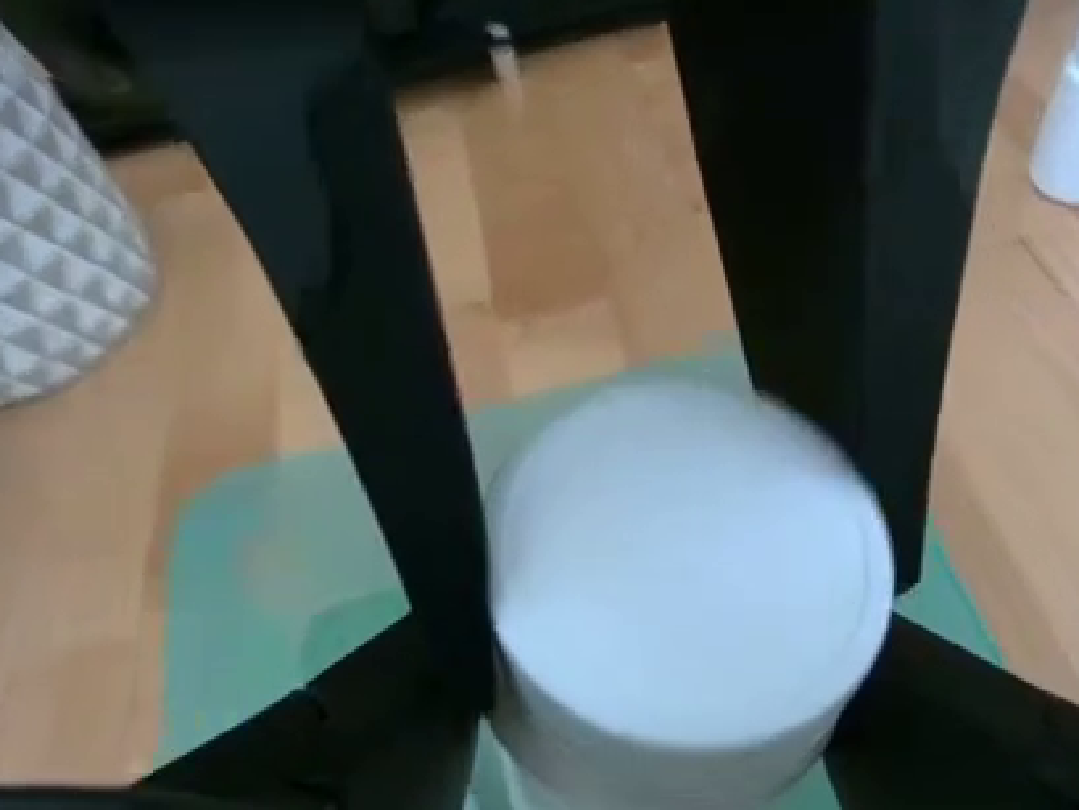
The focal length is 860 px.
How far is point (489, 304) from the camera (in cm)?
36.7
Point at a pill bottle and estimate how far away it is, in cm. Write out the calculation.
Pixel: (679, 639)
Opposite edges: (497, 639), (888, 629)
Apparent span = sqrt((888 - 497)^2 + (639 - 629)^2) = 391 px
True span: about 3.9 cm
Depth = focal length * true span / apparent span = 860 * 3.9 / 391 = 8.6 cm
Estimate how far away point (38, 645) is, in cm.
30.0
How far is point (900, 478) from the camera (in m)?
0.091
